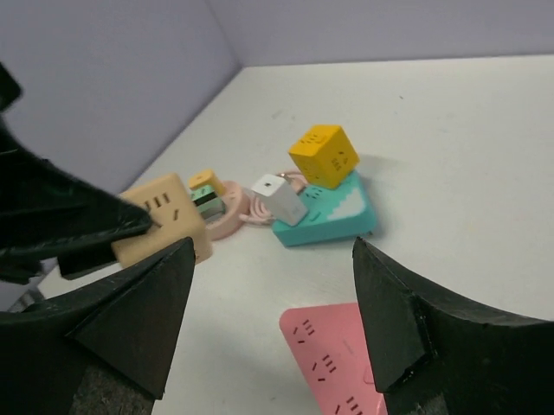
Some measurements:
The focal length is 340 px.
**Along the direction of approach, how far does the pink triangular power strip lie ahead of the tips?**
2.9 centimetres

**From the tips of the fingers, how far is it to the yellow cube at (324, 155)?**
28.8 centimetres

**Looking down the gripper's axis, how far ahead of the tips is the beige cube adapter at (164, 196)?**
7.0 centimetres

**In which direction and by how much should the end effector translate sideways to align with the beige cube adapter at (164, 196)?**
7.6 centimetres to the left

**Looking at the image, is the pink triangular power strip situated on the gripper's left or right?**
right

